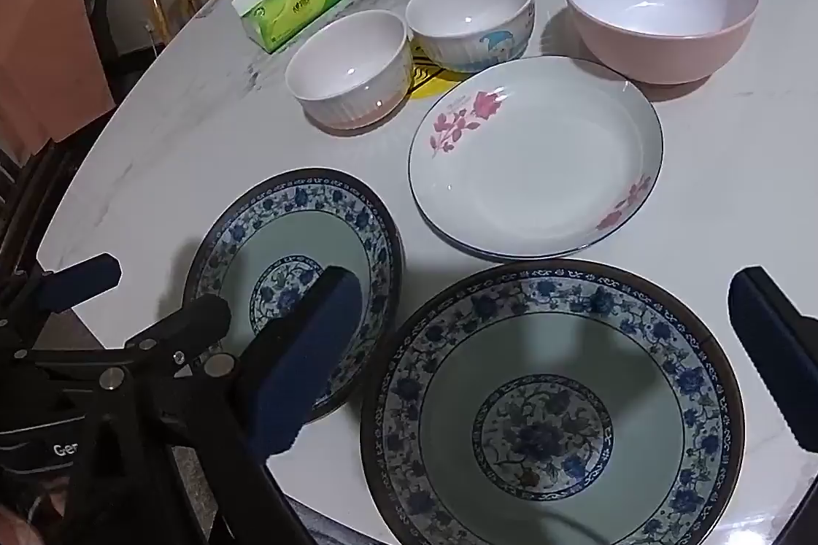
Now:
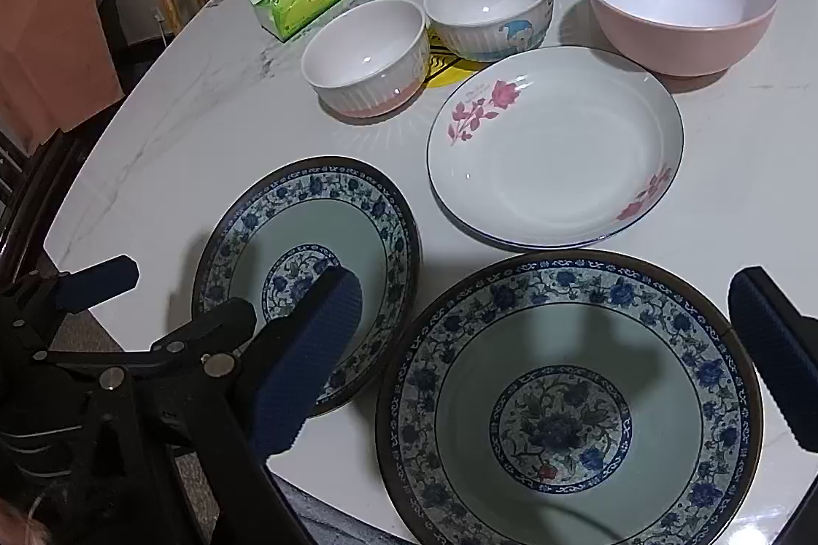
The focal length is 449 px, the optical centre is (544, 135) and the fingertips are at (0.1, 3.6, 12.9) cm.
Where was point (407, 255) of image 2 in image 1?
[390, 266]
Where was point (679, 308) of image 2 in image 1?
[659, 317]
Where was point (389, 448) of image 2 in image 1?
[374, 456]
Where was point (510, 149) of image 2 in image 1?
[490, 160]
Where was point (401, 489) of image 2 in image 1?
[386, 497]
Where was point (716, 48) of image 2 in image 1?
[695, 56]
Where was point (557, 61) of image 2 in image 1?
[538, 71]
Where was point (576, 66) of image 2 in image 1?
[556, 76]
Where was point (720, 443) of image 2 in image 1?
[702, 450]
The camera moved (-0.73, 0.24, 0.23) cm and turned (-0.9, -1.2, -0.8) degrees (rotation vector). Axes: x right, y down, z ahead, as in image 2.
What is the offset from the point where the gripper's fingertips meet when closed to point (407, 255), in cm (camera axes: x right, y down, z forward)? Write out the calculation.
Same point in image 1: (390, 266)
Lens distortion: small
Without the rotation = (390, 266) rotated by (0.9, 1.2, 0.8) degrees = (399, 255)
Shift in x = 399 - 407 = -8 px, too small to triangulate
Depth by eye ≈ 25.7 cm
Right of the camera ≈ -8.3 cm
Down from the camera ≈ 7.3 cm
Offset = (right, down, depth) - fingertips = (-8.3, 7.3, 25.7) - (0.1, 3.6, 12.9) = (-8.4, 3.7, 12.8) cm
If I closed now, would that point be between the fingertips? no
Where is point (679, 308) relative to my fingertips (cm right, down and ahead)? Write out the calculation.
Same point in image 1: (659, 317)
Lens distortion: too large to triangulate
Depth by eye ≈ 21.8 cm
Right of the camera ≈ 7.2 cm
Down from the camera ≈ 9.2 cm
Offset = (right, down, depth) - fingertips = (7.2, 9.2, 21.8) - (0.1, 3.6, 12.9) = (7.1, 5.6, 8.9) cm
If I closed now, would that point be between the fingertips? no
